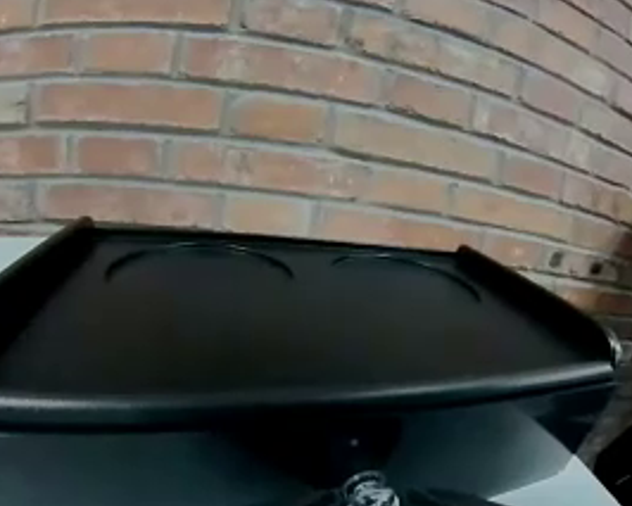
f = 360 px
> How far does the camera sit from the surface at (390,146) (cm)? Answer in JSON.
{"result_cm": 46.0}
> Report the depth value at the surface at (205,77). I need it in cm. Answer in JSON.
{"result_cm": 41.2}
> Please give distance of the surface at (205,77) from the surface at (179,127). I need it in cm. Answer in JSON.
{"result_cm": 6.6}
